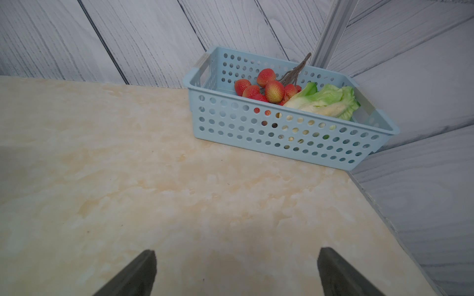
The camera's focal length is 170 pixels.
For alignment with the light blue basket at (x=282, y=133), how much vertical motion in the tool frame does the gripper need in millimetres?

6 millimetres up.

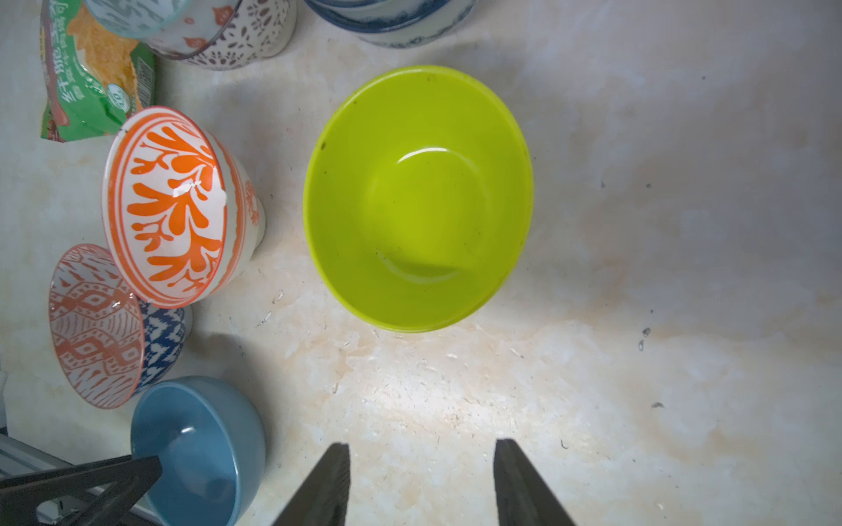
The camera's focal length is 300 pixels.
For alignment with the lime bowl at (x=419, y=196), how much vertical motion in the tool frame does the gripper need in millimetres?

48 millimetres up.

